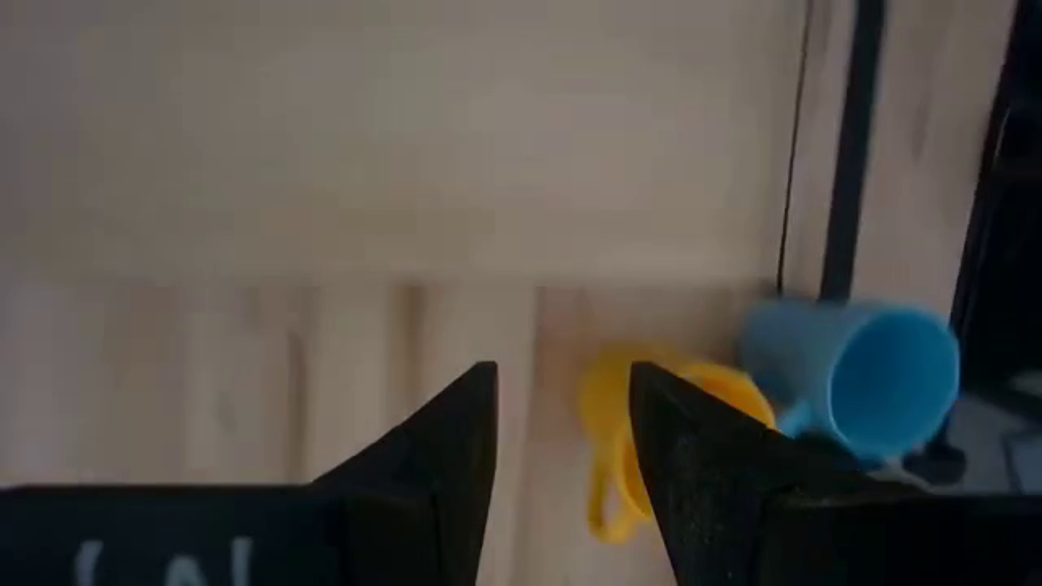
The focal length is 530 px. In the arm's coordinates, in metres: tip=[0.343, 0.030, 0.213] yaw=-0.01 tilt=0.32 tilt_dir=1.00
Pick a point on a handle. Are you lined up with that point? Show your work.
Handle: at (612, 531)
Where the gripper would land: (481, 299)
Offset right in the image ≈ 0.063 m
Offset up in the image ≈ -0.119 m
Image right, in the arm's axes = (cos(yaw), sin(yaw)) = (cos(-0.01), sin(-0.01)) = (1.000, -0.010)
Image up, in the arm's axes = (-sin(yaw), cos(yaw)) = (0.010, 1.000)
Move = offset right × image right + offset up × image up = 0.063 × (1.000, -0.010) + (-0.119) × (0.010, 1.000) = (0.062, -0.120) m
Goal = tip + move = (0.343, 0.030) + (0.062, -0.120) = (0.405, -0.090) m
Distance to move = √(0.062² + (-0.120)²) = 0.135 m
Lined up (within 0.02 m)? 0.135 ≥ 0.02, so no
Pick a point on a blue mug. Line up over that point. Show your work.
Blue mug: at (881, 399)
Where the gripper would land: (481, 299)
Offset right in the image ≈ 0.249 m
Offset up in the image ≈ -0.064 m
Image right, in the arm's axes = (cos(yaw), sin(yaw)) = (cos(-0.01), sin(-0.01)) = (1.000, -0.010)
Image up, in the arm's axes = (-sin(yaw), cos(yaw)) = (0.010, 1.000)
Move = offset right × image right + offset up × image up = 0.249 × (1.000, -0.010) + (-0.064) × (0.010, 1.000) = (0.248, -0.066) m
Goal = tip + move = (0.343, 0.030) + (0.248, -0.066) = (0.591, -0.036) m
Distance to move = √(0.248² + (-0.066)²) = 0.257 m
Lined up before moving (within 0.02 m)? 0.257 ≥ 0.02, so no
